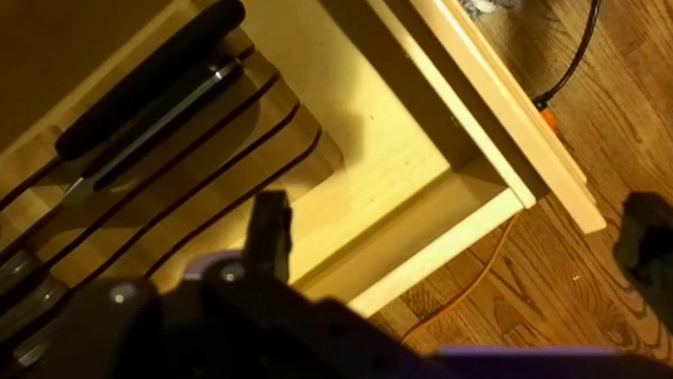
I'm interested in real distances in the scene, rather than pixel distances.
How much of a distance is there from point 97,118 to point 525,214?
105.1 cm

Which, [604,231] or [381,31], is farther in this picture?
[604,231]

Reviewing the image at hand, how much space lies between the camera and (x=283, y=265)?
13.6cm

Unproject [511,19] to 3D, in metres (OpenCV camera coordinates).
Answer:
(0.331, -0.322, 1.154)

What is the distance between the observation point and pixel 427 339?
1.33 meters

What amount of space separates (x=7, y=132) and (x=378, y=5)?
0.27m

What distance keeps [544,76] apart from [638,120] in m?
0.21

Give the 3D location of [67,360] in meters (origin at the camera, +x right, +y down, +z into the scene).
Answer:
(-0.040, 0.025, 0.093)

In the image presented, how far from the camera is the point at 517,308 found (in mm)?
1319

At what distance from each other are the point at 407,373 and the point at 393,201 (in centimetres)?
34.7

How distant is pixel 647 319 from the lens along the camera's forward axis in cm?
133.3

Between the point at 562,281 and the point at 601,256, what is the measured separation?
95 mm

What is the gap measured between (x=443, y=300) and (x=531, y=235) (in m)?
0.23

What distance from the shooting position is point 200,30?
32.8 cm

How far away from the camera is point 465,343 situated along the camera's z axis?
52.73 inches

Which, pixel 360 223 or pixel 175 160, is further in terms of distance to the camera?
pixel 360 223

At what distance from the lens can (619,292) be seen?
1311 mm

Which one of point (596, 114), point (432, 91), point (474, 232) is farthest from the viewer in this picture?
point (596, 114)

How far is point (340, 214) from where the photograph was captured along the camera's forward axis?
434mm

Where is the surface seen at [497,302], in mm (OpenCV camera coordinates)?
(342, 238, 1312)

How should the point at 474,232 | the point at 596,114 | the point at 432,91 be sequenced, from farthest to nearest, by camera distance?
the point at 596,114, the point at 432,91, the point at 474,232

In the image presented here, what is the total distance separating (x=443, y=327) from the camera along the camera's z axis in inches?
52.19

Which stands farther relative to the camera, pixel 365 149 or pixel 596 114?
pixel 596 114
